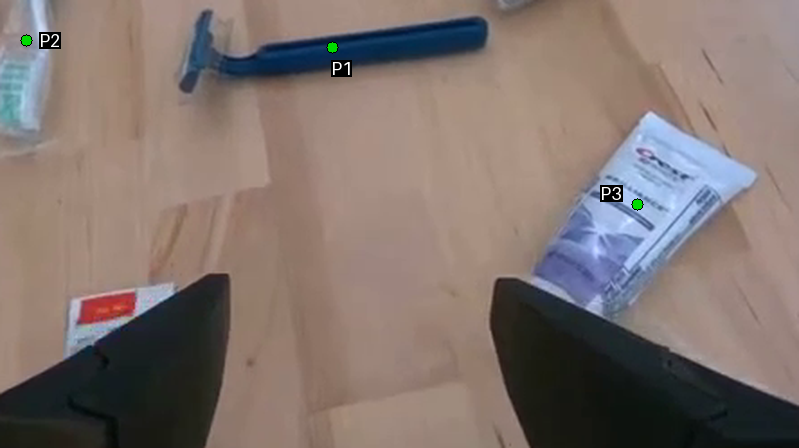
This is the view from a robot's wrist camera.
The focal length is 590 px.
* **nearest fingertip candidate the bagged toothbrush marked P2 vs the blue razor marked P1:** the blue razor
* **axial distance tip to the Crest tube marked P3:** 6.1 centimetres
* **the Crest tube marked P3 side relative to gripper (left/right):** right
